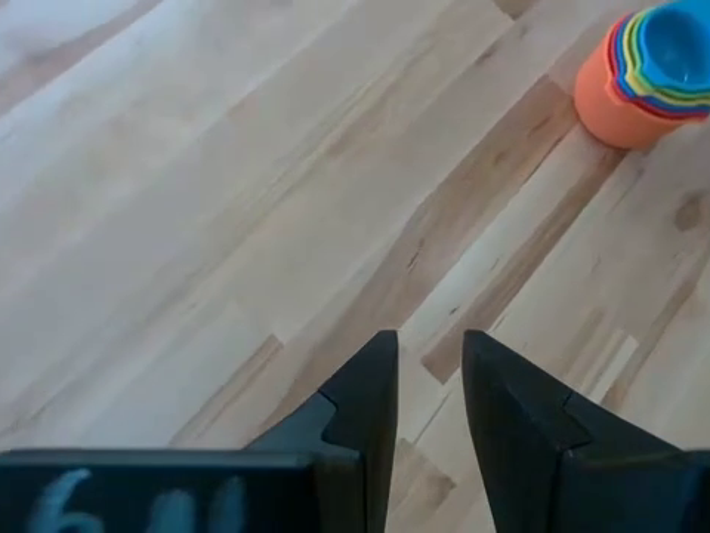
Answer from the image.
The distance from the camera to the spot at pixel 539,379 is 78 millimetres.
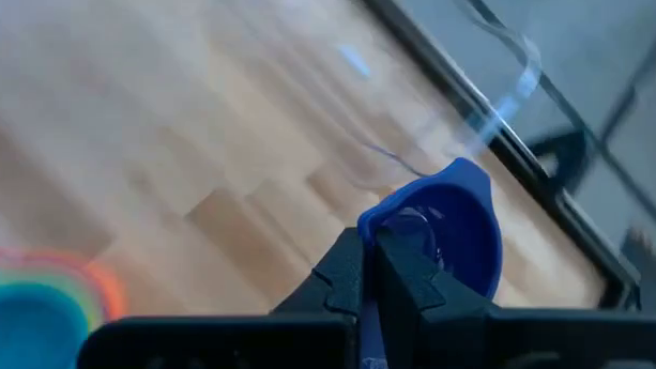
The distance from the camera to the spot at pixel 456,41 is 392 millimetres.
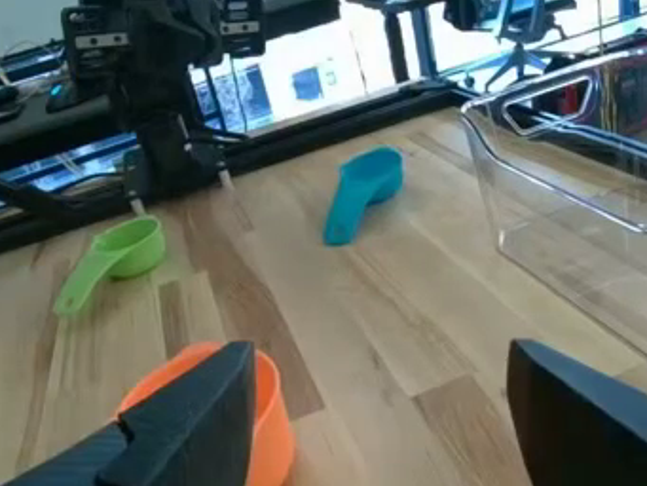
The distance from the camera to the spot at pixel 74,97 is 1133 millimetres.
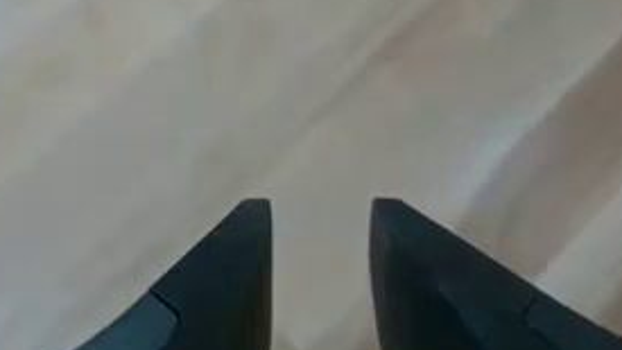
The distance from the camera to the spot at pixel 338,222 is 311 millimetres.
